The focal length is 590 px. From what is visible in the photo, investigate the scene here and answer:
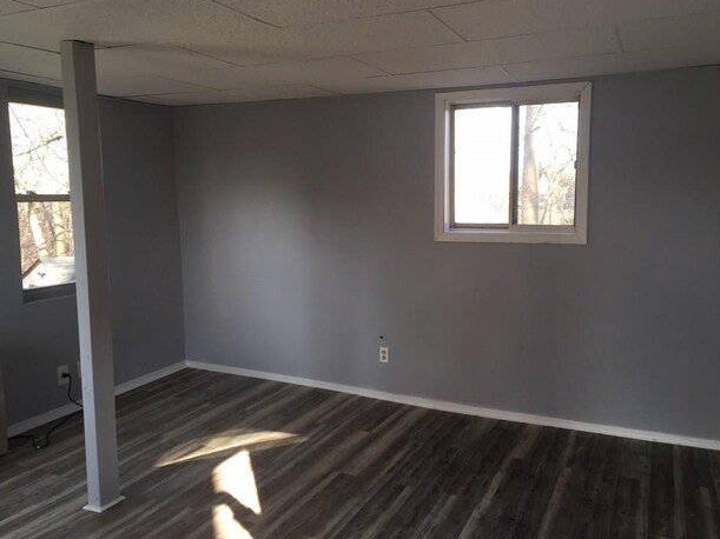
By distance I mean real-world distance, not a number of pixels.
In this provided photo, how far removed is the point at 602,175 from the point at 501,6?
1.78 meters

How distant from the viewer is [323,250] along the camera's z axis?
4581 mm

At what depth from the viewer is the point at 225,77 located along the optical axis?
3.54m

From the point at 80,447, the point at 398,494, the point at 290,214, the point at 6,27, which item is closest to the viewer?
the point at 6,27

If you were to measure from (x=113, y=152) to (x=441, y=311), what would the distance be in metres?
2.74

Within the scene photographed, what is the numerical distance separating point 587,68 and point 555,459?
226 centimetres

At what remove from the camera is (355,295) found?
450cm

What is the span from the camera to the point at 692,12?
230cm

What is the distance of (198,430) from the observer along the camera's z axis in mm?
3958

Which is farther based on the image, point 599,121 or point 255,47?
point 599,121

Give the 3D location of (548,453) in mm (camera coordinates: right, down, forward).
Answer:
(1125, 1101, 3529)

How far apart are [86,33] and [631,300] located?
3.28 meters

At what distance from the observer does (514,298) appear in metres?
3.95

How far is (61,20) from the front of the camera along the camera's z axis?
235 centimetres

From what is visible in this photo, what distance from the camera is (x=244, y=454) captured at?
3582 millimetres

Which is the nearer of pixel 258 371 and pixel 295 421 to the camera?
pixel 295 421

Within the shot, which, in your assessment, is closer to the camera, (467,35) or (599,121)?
(467,35)

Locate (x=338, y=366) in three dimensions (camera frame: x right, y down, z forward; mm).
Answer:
(-167, 764, 4642)

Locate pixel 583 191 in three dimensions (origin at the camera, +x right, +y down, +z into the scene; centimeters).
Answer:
(139, -49, 368)

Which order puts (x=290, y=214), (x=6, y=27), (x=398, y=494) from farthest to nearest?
(x=290, y=214)
(x=398, y=494)
(x=6, y=27)

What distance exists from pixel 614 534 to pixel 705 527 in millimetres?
451

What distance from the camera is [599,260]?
3.69 meters

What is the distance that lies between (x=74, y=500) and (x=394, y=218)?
2.64m
